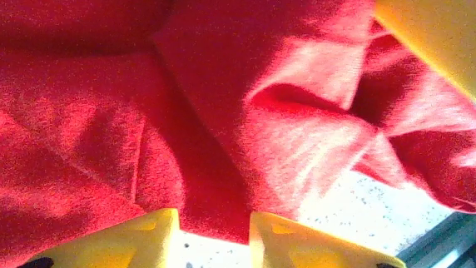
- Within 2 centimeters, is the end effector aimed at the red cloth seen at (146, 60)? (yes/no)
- no
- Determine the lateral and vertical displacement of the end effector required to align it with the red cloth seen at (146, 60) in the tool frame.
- left: 0.023 meters; up: 0.039 meters
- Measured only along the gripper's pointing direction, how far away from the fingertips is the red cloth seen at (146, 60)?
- 0.034 meters
